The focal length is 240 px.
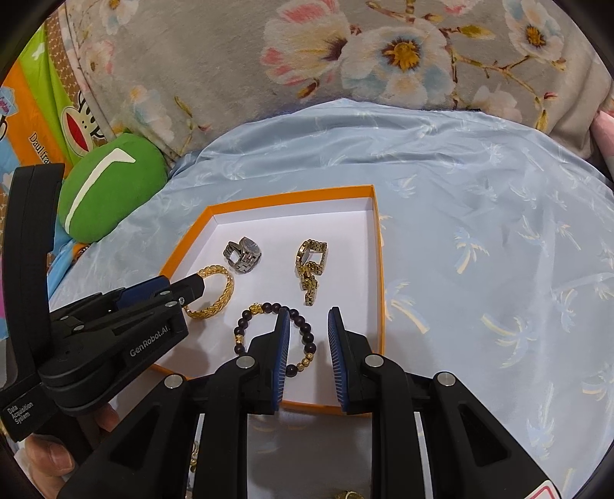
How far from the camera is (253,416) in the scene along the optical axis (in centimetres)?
12.8

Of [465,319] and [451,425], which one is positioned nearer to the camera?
[451,425]

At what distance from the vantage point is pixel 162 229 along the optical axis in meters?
0.344

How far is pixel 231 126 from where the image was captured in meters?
0.461

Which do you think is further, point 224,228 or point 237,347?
point 224,228

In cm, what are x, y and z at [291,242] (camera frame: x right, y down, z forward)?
(-1.8, -1.6, 24.1)

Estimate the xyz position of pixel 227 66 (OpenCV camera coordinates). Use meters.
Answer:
(-0.160, -0.382, 0.338)

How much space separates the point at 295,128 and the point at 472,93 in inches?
14.58

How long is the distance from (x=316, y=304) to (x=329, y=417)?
8.8 centimetres

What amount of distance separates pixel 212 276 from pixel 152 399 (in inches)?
7.33

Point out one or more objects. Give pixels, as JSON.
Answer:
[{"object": "bead bracelet", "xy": [307, 337]}]

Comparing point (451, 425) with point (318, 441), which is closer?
point (451, 425)

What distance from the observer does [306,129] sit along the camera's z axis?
1.209 ft

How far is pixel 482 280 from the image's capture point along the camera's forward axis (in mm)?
156

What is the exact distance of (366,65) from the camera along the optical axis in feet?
1.035

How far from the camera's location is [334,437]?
0.360ft

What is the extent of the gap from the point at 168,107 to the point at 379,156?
1.628 ft

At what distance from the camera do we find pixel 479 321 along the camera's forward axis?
134 mm
